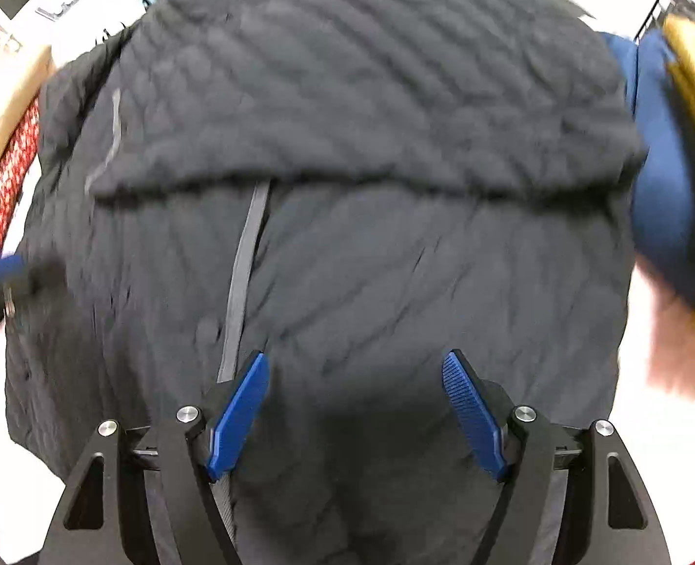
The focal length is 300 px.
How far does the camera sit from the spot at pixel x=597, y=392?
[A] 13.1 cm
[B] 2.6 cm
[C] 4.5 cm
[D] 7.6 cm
[A] 13.1 cm

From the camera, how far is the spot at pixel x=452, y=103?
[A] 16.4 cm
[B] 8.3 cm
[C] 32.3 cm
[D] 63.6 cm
[A] 16.4 cm

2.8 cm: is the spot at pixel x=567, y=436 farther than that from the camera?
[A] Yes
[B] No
[A] Yes

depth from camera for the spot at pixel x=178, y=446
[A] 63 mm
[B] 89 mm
[A] 63 mm

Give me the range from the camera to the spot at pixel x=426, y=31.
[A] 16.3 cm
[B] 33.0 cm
[A] 16.3 cm

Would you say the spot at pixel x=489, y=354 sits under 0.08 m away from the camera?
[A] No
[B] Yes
[A] No

